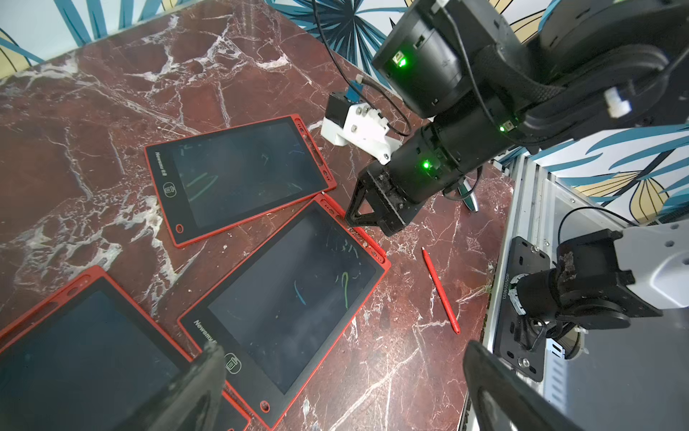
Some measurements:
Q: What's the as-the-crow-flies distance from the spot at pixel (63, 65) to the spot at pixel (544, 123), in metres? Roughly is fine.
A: 0.57 metres.
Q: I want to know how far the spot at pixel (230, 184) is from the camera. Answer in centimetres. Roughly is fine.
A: 33 centimetres.
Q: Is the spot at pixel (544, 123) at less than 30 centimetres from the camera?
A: Yep.
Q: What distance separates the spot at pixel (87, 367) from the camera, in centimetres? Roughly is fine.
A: 22 centimetres.
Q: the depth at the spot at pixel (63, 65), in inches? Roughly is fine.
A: 13 inches.
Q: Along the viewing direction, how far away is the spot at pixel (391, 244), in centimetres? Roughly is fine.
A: 36 centimetres.
